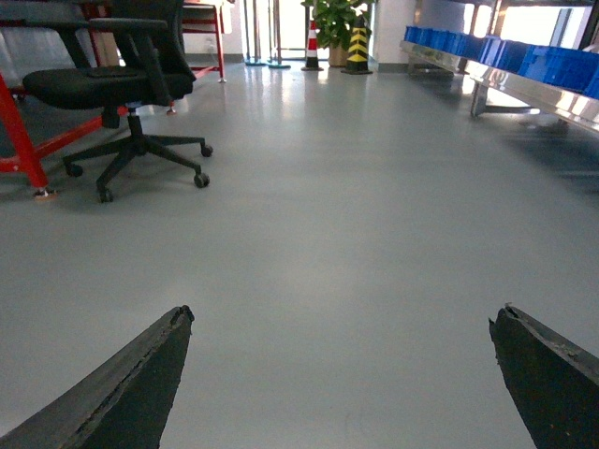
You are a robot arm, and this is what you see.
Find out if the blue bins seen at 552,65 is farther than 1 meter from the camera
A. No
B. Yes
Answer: B
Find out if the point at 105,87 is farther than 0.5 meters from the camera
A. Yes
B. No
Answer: A
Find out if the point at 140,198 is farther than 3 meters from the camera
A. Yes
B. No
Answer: B
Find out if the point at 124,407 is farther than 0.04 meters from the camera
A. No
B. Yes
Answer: B
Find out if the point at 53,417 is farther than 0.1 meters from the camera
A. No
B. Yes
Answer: A
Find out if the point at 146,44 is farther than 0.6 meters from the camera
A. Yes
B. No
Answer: A
